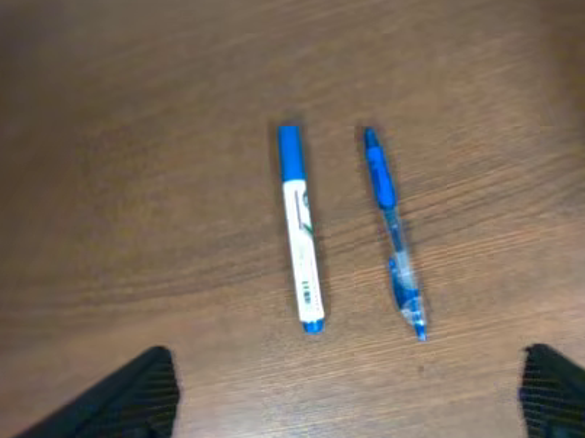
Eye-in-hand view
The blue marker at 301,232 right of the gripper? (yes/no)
No
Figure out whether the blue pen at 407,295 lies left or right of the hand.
Hmm, right.
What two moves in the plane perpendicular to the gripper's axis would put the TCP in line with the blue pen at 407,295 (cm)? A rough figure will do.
Move the gripper 3 cm right and 12 cm down.
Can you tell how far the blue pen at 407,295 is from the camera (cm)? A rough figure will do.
Roughly 31 cm from the viewpoint.
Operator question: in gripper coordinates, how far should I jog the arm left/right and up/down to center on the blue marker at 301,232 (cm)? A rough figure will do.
Shift 4 cm left and 8 cm down.
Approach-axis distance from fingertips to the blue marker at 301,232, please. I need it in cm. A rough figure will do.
20 cm ahead.
